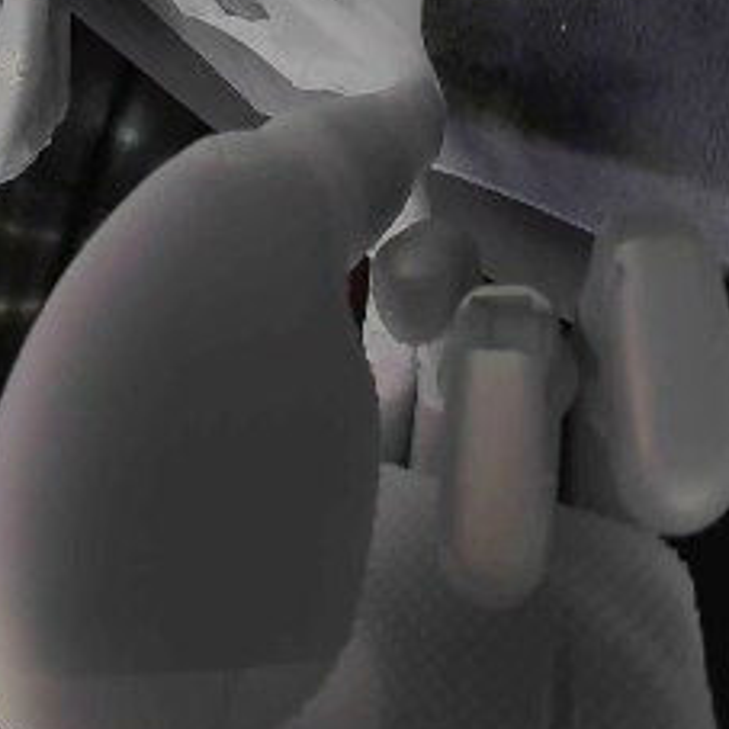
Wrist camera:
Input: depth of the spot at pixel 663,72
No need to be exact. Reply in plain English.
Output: The camera is separated from the spot at pixel 663,72 by 7cm.
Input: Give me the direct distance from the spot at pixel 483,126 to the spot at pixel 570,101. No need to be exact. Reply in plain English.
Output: The real-world distance between the spot at pixel 483,126 and the spot at pixel 570,101 is approximately 5cm.
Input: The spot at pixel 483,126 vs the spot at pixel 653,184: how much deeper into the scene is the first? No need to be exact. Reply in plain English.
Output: Seen from the camera, the spot at pixel 483,126 lies further off than the spot at pixel 653,184 by about 4cm.
